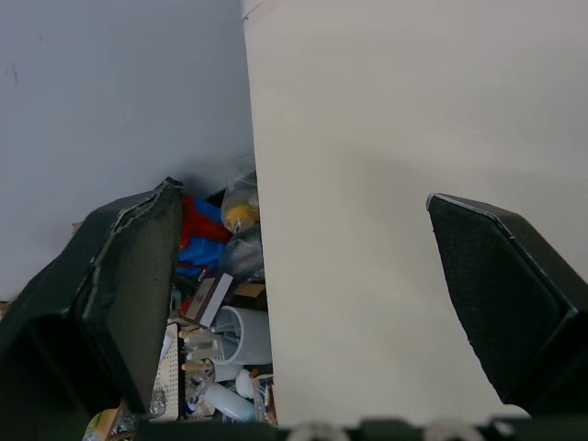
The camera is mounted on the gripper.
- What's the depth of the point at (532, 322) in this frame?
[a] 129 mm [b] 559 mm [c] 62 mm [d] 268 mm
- c
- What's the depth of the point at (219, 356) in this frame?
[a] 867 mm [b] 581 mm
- a
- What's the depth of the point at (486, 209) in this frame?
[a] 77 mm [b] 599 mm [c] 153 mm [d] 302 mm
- a
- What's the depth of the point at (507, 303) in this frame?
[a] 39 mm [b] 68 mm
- b
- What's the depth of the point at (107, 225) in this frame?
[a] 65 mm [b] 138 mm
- a
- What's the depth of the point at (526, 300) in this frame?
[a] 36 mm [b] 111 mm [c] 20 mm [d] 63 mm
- d
